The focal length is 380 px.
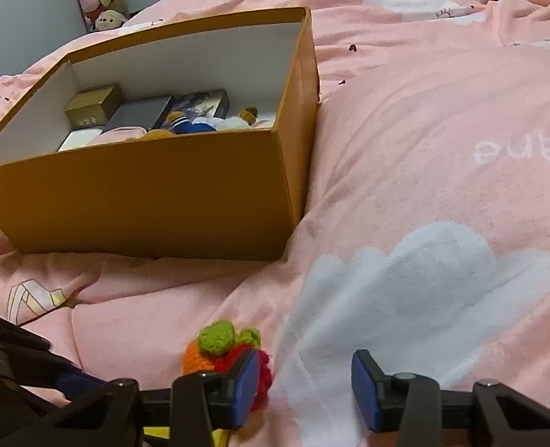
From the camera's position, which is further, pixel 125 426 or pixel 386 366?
pixel 386 366

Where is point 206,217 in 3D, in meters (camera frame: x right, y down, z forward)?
(-0.046, -0.005, 0.253)

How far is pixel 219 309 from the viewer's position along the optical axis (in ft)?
0.782

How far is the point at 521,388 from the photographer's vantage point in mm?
94

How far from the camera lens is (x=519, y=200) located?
0.447ft

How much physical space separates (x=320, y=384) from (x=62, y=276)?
0.240 metres

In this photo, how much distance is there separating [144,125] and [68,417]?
0.354 meters

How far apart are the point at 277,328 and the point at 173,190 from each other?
0.108 metres

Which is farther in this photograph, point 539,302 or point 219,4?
point 219,4

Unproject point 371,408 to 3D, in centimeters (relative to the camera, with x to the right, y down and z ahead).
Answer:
(2.6, 5.0, 9.2)

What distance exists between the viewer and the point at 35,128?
1.164ft

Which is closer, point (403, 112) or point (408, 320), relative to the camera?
point (408, 320)

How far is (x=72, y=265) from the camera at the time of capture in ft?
0.973

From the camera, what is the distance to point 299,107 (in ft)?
0.866

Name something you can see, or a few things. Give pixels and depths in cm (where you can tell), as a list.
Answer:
- open orange-brown cardboard box (151,201): 24.9 cm
- pink duvet (465,129): 18.0 cm
- tape measure (157,432)
- crocheted orange (211,346)

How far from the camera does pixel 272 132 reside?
0.196m

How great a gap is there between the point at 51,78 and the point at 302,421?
17.25 inches

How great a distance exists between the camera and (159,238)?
0.914 feet
